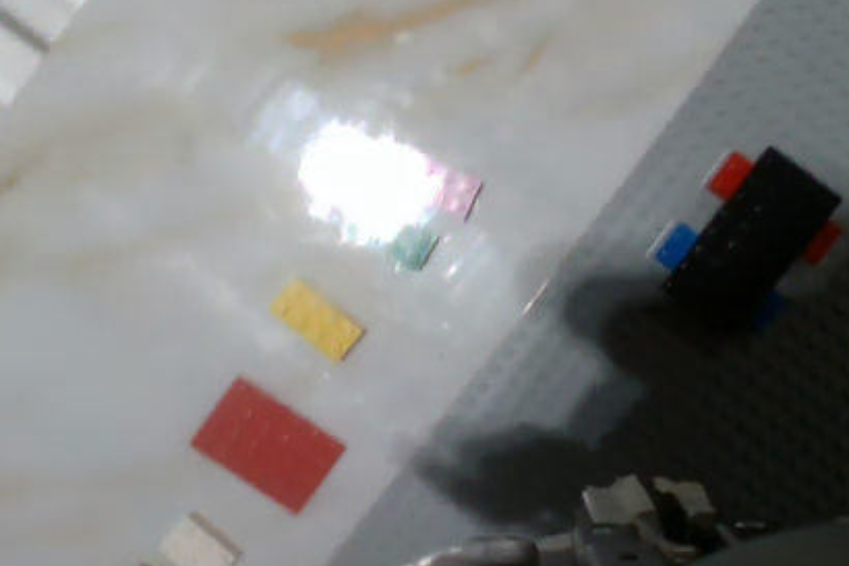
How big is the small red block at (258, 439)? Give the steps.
Real size ≈ 4.7 cm
Edges: (214, 410), (321, 480)
Size in pixels = √((321 - 214)² + (480 - 410)²) = 128 px
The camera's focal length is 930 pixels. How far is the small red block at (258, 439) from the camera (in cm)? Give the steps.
Distance from the camera = focal length · real size / size in pixels = 930 · 4.7 / 128 = 34.1 cm
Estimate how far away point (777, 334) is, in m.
0.34
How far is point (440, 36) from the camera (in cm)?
33.6
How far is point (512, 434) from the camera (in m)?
0.35
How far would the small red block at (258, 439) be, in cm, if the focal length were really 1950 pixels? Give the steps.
Distance from the camera = focal length · real size / size in pixels = 1950 · 4.7 / 128 = 71.6 cm
